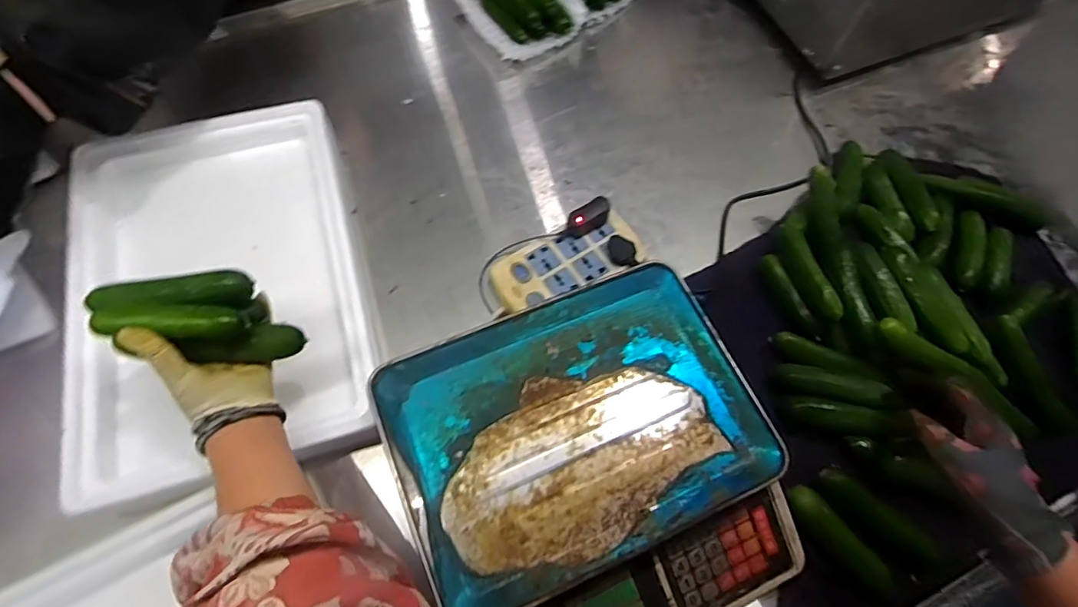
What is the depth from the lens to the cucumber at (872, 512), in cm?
56.0
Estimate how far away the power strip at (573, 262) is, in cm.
66.6
